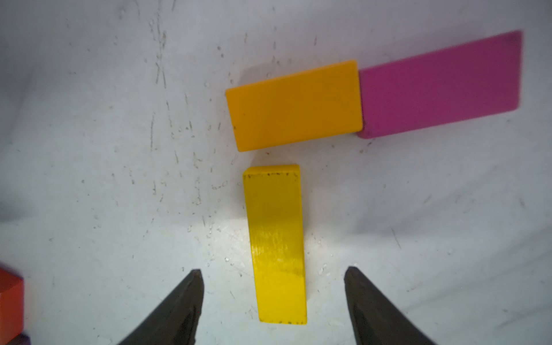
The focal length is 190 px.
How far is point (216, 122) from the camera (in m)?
0.11
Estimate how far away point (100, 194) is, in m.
0.13
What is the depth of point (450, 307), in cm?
11.9
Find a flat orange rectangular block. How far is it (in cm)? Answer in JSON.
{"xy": [294, 106], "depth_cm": 9.0}
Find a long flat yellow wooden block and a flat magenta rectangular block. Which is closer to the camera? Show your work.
Long flat yellow wooden block: pixel (276, 244), depth ≈ 10.7 cm
Flat magenta rectangular block: pixel (438, 85), depth ≈ 8.1 cm
Compare the depths: 8.1 < 10.7
Closer: flat magenta rectangular block
